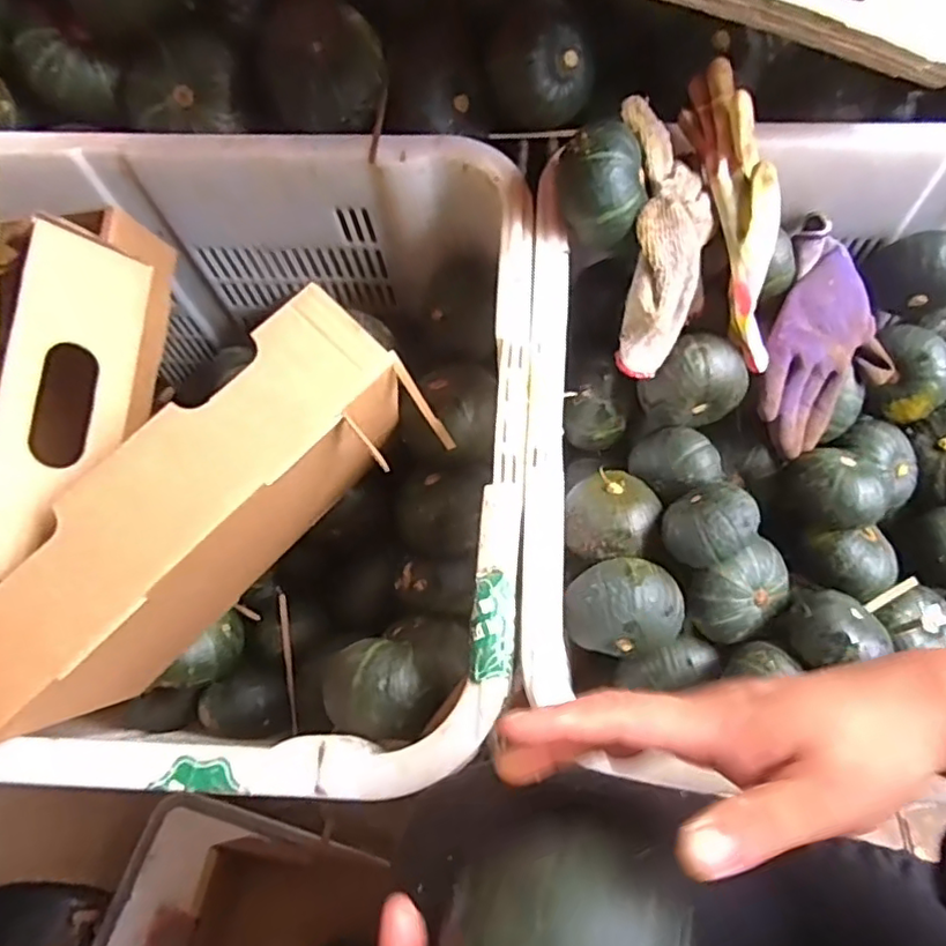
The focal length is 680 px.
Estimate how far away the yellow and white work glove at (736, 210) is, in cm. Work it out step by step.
Endpoints: (692, 80), (764, 372)
Real size ≈ 22.4 cm
Size in pixels = √((764 - 692)² + (372 - 80)²) = 301 px
Depth = focal length × real size / size in pixels = 680 × 22.4 / 301 = 50.6 cm
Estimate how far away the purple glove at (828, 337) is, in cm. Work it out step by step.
Endpoints: (818, 214), (786, 459)
Real size ≈ 20.5 cm
Size in pixels = √((818 - 786)² + (459 - 214)²) = 247 px
Depth = focal length × real size / size in pixels = 680 × 20.5 / 247 = 56.4 cm
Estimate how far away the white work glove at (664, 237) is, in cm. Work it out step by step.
Endpoints: (645, 98), (638, 379)
Real size ≈ 20.0 cm
Size in pixels = √((645 - 638)² + (379 - 98)²) = 281 px
Depth = focal length × real size / size in pixels = 680 × 20.0 / 281 = 48.4 cm
